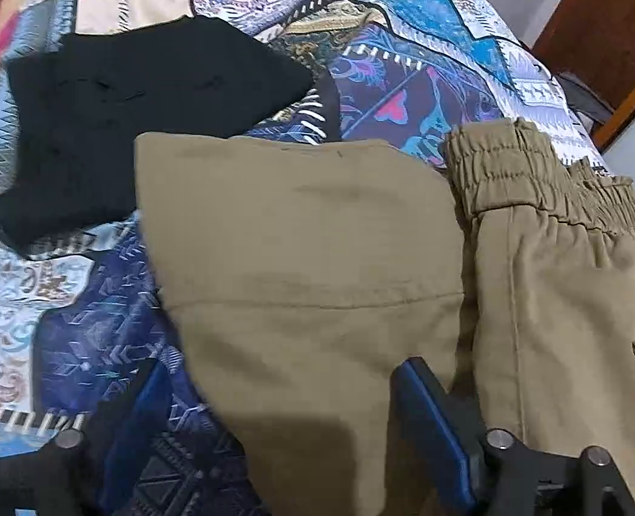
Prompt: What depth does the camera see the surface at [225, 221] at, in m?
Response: 0.118 m.

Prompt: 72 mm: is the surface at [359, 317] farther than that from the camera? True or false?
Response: True.

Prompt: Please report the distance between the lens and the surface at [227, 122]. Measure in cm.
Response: 26.1 cm.

